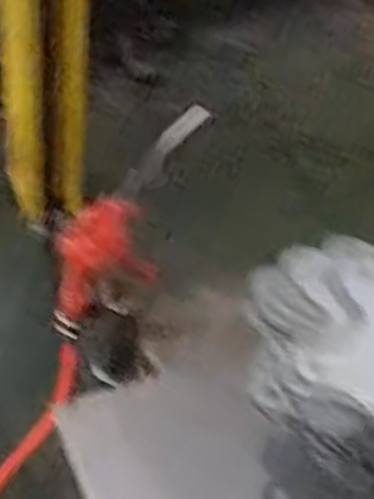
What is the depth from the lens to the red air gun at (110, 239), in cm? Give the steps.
Edges: (204, 107), (65, 338)
Physical size across the line of sight ≈ 22.2 cm
Apparent size = √((204 - 65)² + (338 - 107)²) = 270 px
Focal length ≈ 890 px
Distance from the camera = focal length × physical size / apparent size = 890 × 22.2 / 270 = 73.2 cm
